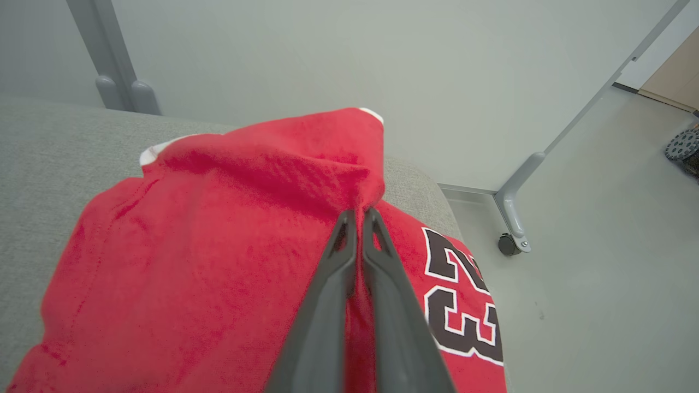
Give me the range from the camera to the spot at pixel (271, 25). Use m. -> approximately 0.469 meters
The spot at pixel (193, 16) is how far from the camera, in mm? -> approximately 455 millimeters
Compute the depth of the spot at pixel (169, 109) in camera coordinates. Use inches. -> approximately 23.3 inches
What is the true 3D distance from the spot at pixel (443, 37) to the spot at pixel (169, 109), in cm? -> approximately 59.0 centimeters
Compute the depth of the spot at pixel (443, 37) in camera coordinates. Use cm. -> approximately 48.7 centimeters
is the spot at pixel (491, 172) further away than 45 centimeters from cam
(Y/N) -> Y
